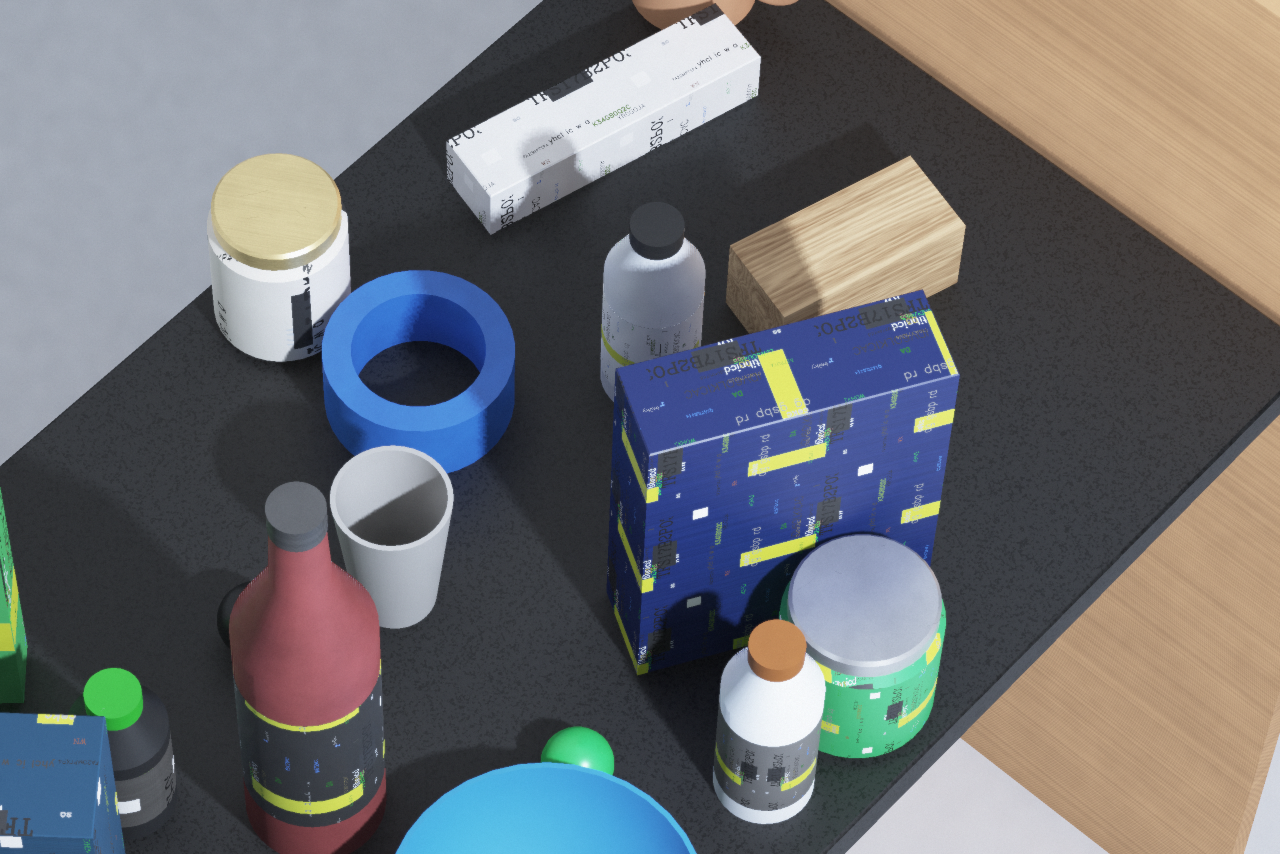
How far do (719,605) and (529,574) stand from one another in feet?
0.416

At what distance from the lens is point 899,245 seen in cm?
263.4

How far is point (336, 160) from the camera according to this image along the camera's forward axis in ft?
12.246

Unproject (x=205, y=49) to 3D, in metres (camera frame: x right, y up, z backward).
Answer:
(-0.356, 0.309, -3.789)

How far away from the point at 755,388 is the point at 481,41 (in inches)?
57.80

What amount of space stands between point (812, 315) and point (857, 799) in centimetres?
29.0

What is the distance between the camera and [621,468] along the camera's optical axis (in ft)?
7.988

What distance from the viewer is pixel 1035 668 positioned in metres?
3.304

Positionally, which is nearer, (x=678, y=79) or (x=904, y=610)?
(x=904, y=610)

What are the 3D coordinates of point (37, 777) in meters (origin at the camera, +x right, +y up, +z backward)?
(-0.297, -0.173, -2.279)

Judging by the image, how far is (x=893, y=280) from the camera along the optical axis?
264.5cm

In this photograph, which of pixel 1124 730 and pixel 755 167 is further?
pixel 1124 730

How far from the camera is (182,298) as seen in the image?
3657mm

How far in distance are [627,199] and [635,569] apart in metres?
0.324

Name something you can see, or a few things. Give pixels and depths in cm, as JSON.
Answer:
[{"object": "box", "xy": [602, 118], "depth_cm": 269.9}]

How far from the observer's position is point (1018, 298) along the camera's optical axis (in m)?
2.686

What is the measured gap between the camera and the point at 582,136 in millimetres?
2692

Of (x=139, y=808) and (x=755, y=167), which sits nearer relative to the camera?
(x=139, y=808)
